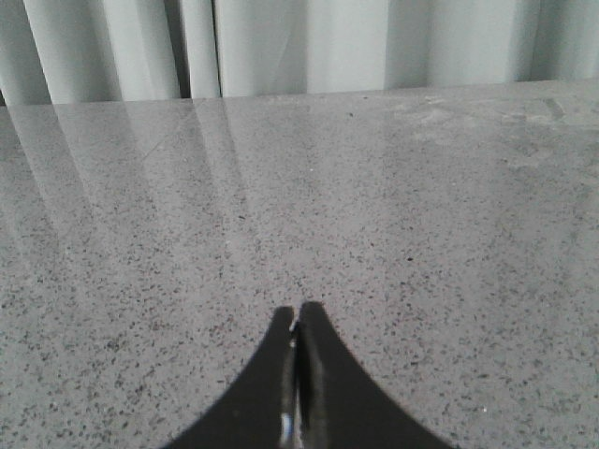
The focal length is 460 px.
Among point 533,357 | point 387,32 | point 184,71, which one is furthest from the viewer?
point 184,71

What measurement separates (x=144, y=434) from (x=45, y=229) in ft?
0.705

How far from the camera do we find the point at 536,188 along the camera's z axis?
1.126 feet

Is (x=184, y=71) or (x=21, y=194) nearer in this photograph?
(x=21, y=194)

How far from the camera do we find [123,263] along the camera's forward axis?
292mm

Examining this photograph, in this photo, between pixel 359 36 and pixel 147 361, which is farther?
pixel 359 36

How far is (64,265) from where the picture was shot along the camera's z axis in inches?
11.65

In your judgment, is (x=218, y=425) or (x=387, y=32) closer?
(x=218, y=425)

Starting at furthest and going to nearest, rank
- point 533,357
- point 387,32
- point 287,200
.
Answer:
point 387,32 → point 287,200 → point 533,357

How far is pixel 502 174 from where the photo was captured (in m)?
0.368

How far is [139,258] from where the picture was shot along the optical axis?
0.296m

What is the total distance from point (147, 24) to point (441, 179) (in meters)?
0.459

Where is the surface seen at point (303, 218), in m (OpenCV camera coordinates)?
(0.005, 0.003, 0.328)

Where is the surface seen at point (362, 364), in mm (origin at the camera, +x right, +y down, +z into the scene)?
(29, 67, 206)

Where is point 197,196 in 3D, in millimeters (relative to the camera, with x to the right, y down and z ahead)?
(-80, -13, 372)

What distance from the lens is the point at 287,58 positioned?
635 mm

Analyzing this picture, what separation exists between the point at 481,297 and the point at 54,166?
0.408 meters

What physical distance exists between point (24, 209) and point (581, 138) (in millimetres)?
485

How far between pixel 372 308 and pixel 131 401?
121 millimetres

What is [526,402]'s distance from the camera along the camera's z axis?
18.3 cm

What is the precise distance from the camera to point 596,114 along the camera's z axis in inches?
18.81

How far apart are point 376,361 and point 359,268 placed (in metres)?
0.071

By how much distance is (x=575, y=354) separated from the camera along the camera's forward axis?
202mm
